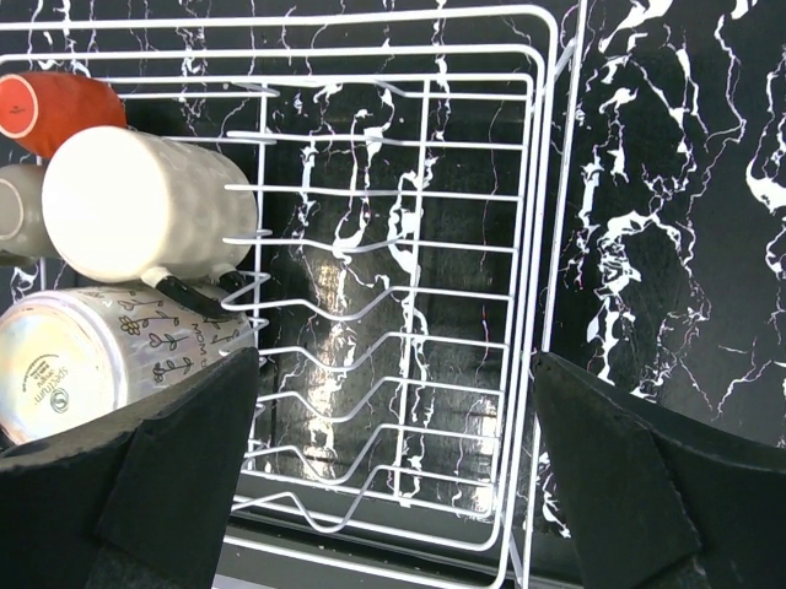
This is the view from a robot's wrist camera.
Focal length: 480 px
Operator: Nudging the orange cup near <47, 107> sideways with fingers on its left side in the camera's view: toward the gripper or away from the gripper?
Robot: Toward the gripper
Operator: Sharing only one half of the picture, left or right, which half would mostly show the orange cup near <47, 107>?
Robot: Left
